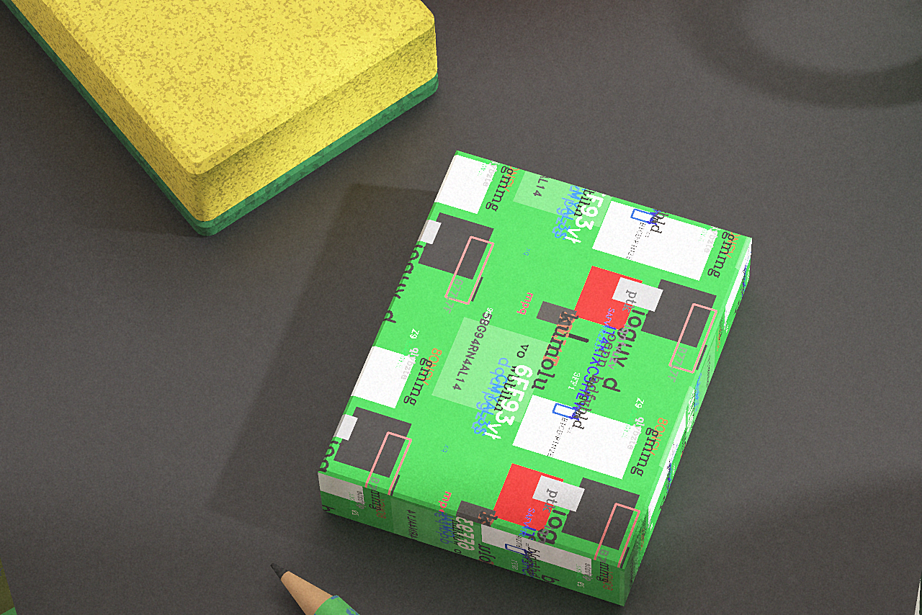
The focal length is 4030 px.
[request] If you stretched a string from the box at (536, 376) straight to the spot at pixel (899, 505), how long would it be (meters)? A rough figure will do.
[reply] 0.09
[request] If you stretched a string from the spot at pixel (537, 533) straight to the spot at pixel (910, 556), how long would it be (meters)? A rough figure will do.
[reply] 0.09
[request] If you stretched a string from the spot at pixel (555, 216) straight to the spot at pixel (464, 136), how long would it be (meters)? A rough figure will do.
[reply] 0.05
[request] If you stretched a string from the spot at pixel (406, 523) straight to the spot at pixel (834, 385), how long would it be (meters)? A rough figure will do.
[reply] 0.11
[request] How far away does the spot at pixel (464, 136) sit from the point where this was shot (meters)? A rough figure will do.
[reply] 1.00
